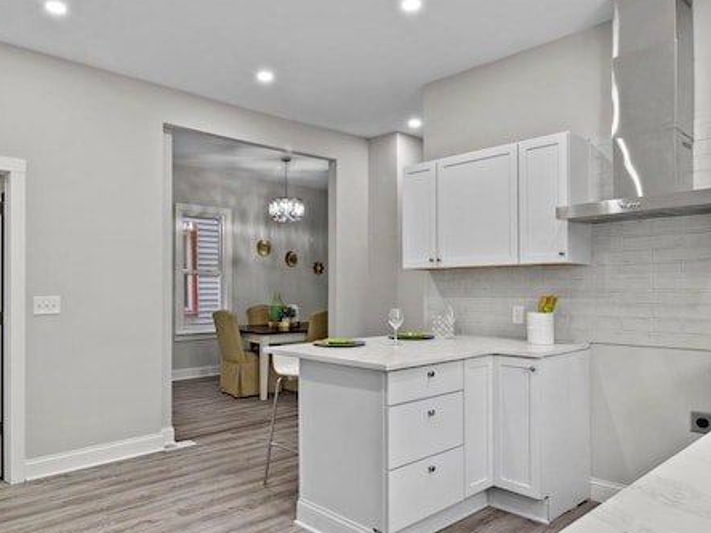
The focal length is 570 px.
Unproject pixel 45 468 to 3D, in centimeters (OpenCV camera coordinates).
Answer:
(-206, 134, 359)

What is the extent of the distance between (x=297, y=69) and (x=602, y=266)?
248 centimetres

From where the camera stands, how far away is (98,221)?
399cm

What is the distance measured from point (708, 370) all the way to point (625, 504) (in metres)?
2.61

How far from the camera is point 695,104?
321cm

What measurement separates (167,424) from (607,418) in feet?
10.4

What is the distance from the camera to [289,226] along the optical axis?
8.84 metres

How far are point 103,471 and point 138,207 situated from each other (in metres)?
1.92

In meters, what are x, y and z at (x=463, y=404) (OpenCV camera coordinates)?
(0.56, 0.73, 3.02)

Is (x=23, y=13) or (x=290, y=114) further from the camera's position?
(x=290, y=114)

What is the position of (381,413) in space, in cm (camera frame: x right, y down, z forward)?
(12, 68, 259)

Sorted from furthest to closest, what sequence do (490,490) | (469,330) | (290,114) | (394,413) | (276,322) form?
(276,322) > (290,114) > (469,330) > (490,490) > (394,413)

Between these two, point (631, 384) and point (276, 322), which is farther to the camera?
point (276, 322)

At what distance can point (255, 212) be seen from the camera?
330 inches

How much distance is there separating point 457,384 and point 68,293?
8.79 ft

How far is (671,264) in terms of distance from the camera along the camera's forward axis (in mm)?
3252

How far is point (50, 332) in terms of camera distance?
3.71 metres

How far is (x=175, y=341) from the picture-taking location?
7.49 m

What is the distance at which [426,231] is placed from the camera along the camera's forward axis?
13.1 feet

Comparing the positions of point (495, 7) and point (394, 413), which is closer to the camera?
point (394, 413)

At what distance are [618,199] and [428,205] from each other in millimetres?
1236

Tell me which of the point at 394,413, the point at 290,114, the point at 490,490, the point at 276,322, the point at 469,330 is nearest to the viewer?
the point at 394,413

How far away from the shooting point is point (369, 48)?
12.8 feet
